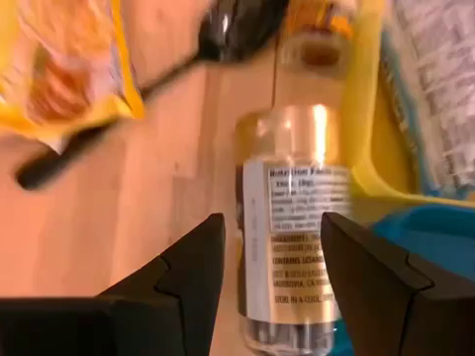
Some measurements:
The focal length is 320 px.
Is the robot's tool lined up with the spice jar at (293, 232), allowing 3 cm of error?

yes

